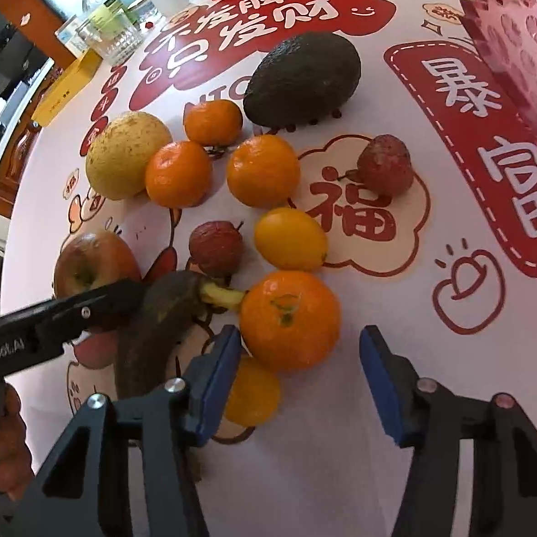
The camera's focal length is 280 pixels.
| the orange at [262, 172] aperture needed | 3.9 centimetres |
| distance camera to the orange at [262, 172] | 13.2 centimetres |
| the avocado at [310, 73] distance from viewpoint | 13.2 centimetres |
